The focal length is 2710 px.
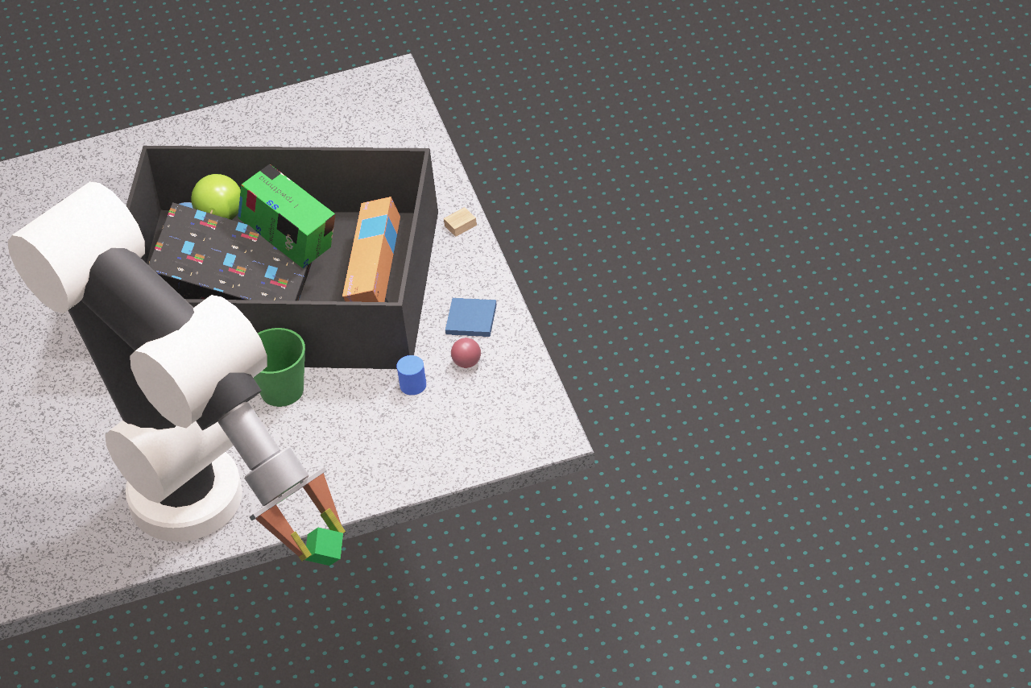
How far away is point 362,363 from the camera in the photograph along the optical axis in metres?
3.56

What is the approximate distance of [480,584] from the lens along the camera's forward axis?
4239mm

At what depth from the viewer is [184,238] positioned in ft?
11.86

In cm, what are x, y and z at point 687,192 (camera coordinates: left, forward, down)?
(-30.6, 481.8, -26.9)

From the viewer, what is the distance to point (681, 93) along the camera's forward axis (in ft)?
16.41

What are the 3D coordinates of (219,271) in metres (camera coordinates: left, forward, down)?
(0.394, 3.596, -0.096)

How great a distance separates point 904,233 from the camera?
4705mm

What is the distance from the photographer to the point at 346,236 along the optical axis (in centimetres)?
374.3

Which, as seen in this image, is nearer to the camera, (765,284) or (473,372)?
(473,372)

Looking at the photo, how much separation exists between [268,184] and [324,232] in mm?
98

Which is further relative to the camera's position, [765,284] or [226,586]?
[765,284]

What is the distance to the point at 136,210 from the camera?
144.89 inches

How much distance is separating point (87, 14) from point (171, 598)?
1.50m

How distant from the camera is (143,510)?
3383mm

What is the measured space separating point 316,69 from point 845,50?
998mm

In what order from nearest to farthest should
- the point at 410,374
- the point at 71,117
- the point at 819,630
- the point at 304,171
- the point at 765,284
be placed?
the point at 410,374, the point at 304,171, the point at 819,630, the point at 765,284, the point at 71,117

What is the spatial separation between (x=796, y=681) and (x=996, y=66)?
1452 mm
